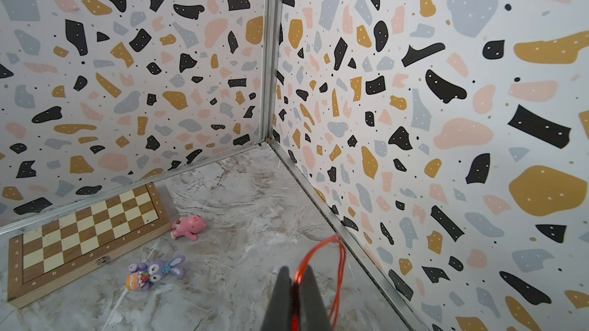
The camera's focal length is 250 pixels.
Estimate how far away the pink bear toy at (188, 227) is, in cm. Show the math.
Physical size ~ 6.3 cm
Endpoints: (172, 227), (203, 228)
Apparent size = sqrt((203 - 172)**2 + (228 - 227)**2) = 31 px
Distance = focal length * physical size / apparent size = 250 * 6.3 / 31 = 50.8 cm
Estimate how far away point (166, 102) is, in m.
0.61
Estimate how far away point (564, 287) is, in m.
0.29
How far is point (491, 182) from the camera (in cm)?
32.7
